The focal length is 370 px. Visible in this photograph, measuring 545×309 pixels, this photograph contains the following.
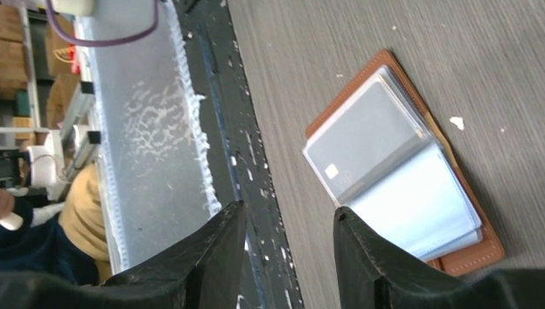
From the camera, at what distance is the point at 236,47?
41.5cm

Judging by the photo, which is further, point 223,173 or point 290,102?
point 223,173

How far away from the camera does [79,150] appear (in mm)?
837

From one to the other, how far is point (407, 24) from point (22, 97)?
4022 mm

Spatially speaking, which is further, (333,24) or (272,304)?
(272,304)

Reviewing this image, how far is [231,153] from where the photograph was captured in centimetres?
42.8

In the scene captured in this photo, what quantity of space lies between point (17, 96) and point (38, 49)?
47.6 centimetres

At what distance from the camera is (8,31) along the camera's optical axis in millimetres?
3493

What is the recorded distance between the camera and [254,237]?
398mm

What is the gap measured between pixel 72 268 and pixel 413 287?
112.1cm

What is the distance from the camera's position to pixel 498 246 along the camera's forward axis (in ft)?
0.634

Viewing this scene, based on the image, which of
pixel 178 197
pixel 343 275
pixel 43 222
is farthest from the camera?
pixel 43 222

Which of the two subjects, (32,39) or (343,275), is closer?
(343,275)

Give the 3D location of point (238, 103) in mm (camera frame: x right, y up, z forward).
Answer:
(-36, 55, 414)

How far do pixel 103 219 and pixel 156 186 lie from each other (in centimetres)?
36.1

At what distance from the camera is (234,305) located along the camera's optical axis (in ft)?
0.403

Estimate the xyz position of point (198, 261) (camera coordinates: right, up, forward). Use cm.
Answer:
(-1.7, -2.5, 8.8)

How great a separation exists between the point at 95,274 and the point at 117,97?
55.8 cm

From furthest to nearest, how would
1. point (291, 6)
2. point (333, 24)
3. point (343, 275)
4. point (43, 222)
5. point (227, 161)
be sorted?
point (43, 222) → point (227, 161) → point (291, 6) → point (333, 24) → point (343, 275)

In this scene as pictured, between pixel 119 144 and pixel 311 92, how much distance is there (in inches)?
20.13

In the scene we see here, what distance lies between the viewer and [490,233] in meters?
0.197

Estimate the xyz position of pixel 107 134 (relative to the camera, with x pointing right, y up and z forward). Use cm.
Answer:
(-32.9, 3.9, 77.0)

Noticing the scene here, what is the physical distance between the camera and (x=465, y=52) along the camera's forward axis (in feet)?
0.731
